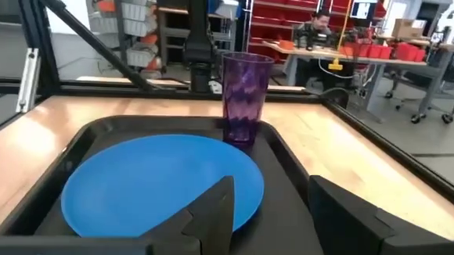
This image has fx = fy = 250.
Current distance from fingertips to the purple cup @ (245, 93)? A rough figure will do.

321 mm

